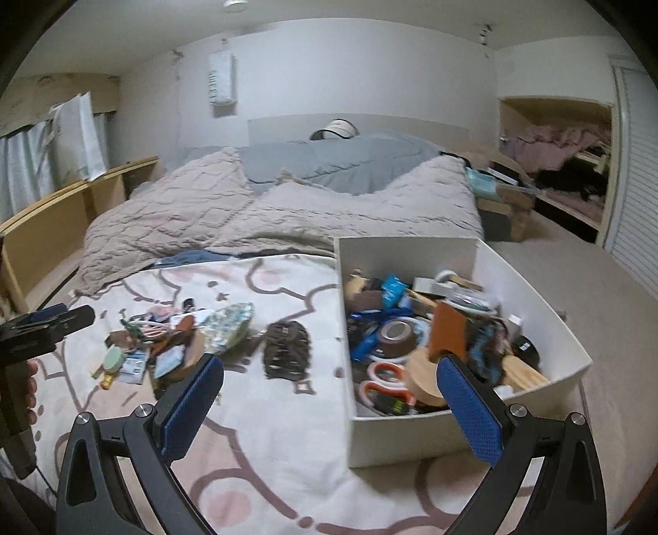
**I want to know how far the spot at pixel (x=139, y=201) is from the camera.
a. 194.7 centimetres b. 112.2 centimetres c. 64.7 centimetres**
c

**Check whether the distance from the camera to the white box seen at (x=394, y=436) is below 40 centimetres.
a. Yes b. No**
a

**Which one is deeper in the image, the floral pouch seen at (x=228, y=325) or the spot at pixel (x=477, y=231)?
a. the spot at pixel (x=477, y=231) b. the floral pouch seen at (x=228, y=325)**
a

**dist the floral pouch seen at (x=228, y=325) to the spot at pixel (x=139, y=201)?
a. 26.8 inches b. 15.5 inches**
a

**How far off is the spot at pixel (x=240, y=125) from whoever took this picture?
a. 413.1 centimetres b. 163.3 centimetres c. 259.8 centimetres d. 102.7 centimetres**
d

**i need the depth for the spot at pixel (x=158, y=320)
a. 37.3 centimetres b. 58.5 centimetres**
a

